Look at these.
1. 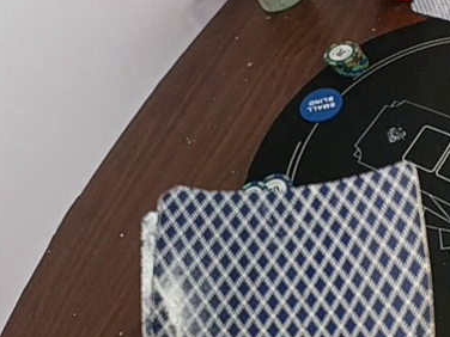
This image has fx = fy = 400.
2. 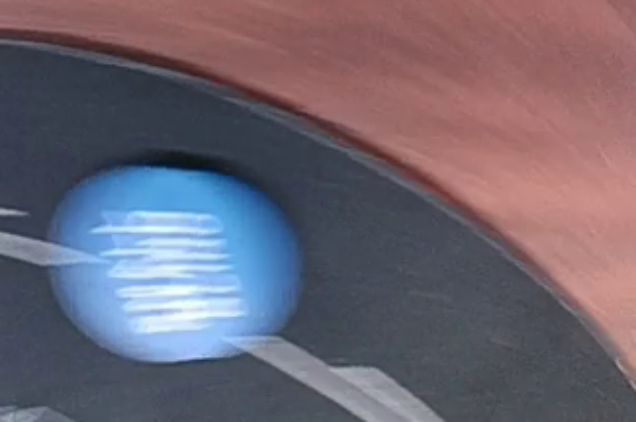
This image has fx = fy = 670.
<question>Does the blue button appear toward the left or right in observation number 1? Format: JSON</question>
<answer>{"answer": "right"}</answer>
